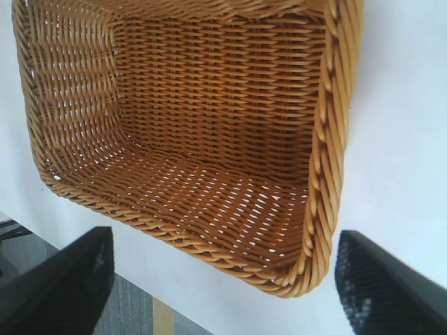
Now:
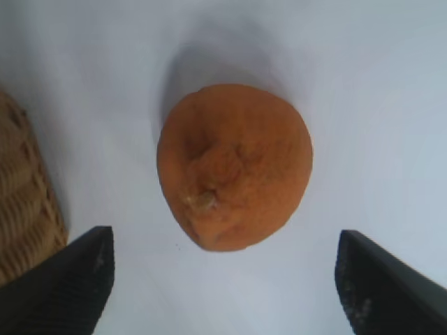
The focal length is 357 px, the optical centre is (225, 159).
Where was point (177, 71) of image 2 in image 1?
out of view
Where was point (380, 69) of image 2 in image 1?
out of view
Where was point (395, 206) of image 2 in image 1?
out of view
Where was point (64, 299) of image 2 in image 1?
on the gripper
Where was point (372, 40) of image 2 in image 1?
out of view
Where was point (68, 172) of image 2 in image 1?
[370, 100]
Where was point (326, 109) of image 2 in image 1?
out of view
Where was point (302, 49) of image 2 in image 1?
out of view
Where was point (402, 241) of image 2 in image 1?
out of view
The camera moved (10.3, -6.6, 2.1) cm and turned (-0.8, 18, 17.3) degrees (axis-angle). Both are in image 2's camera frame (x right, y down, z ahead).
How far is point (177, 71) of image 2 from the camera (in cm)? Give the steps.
In image 1: out of view, so can't triangulate
Depth ≈ 19.9 cm
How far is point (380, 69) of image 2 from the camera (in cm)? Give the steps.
In image 1: out of view, so can't triangulate
Depth ≈ 18.1 cm
